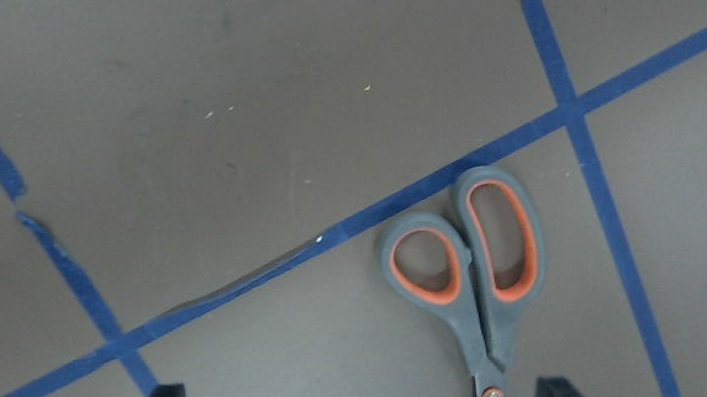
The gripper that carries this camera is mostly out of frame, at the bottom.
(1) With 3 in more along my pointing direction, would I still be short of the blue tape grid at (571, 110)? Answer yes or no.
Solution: yes
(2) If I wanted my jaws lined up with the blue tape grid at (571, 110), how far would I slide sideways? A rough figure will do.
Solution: 4 in right
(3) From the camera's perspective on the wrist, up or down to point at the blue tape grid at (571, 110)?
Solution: up
